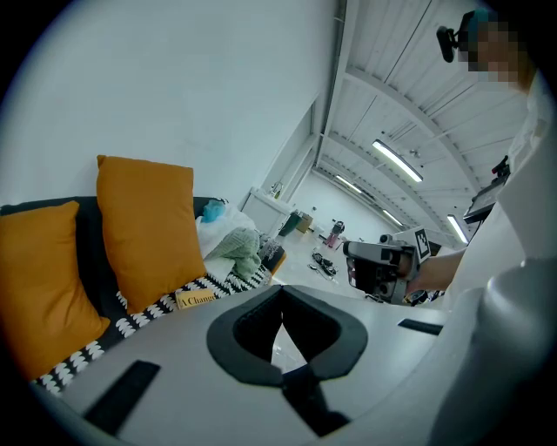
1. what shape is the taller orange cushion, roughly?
roughly rectangular
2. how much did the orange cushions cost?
Can't tell their price from the photo.
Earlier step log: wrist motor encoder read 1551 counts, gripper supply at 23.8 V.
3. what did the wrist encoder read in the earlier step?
The wrist motor encoder read 1551 counts.
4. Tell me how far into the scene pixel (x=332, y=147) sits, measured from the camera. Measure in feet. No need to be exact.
10 feet
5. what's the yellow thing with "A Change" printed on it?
looks like a book
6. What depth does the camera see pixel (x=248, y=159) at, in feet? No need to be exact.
3 feet
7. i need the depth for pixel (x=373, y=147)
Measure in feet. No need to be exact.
7 feet
